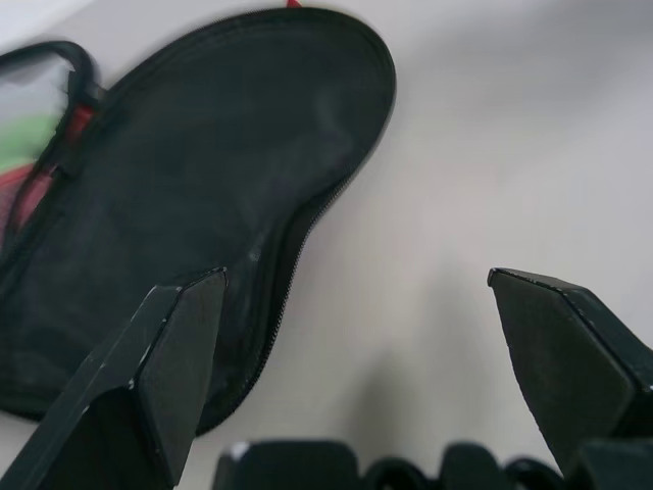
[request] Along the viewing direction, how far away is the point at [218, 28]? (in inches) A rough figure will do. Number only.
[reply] 11
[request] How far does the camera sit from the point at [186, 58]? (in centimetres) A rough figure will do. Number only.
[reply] 28
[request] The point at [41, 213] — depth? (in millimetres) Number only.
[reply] 222
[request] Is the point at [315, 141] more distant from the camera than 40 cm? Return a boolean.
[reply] false
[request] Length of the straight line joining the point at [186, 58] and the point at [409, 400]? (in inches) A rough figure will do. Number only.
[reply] 10
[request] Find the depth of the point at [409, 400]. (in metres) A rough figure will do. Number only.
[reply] 0.13
